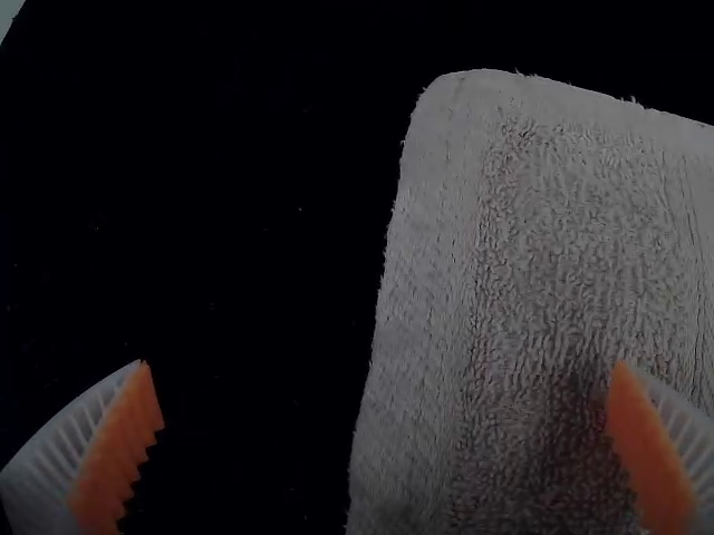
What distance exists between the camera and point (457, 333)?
0.386 ft

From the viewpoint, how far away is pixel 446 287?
0.120m

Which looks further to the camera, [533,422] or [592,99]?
[592,99]

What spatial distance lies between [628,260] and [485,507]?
0.059m

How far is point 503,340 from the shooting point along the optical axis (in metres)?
0.118

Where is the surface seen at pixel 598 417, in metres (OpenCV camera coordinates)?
(0.042, 0.028, 0.114)

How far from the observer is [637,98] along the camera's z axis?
5.58 inches

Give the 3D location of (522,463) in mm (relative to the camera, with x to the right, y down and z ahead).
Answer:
(25, 35, 111)

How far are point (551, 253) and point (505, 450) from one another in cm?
4.1

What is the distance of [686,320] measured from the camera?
118 mm

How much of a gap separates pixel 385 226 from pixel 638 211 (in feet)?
0.185

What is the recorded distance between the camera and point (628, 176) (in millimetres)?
128

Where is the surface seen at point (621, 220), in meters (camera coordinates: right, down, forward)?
(0.051, -0.013, 0.125)

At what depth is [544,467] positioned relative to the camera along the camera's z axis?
110 mm

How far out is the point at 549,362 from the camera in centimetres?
11.7

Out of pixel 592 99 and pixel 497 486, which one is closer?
pixel 497 486

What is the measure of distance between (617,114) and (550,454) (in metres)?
0.080

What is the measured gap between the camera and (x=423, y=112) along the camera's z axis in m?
0.132

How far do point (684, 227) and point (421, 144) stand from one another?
6.3cm
